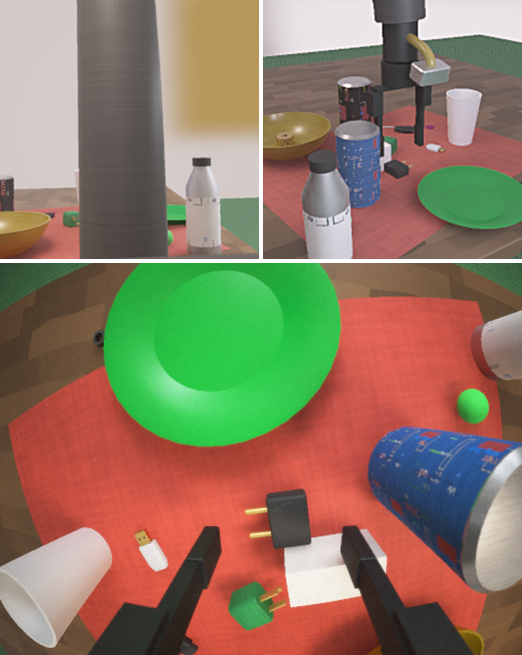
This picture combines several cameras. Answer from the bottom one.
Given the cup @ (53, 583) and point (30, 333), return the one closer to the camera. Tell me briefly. The cup @ (53, 583) is nearer.
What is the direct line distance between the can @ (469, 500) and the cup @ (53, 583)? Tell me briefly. About 23.7cm apart.
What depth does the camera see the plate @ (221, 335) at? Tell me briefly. Maybe 17.3cm.
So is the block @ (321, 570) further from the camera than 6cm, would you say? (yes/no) yes
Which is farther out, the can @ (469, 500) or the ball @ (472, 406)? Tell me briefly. Probably the ball.
